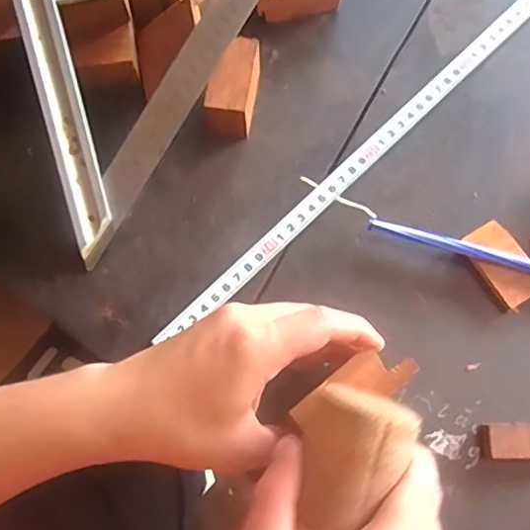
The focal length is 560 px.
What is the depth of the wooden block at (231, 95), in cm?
38.1
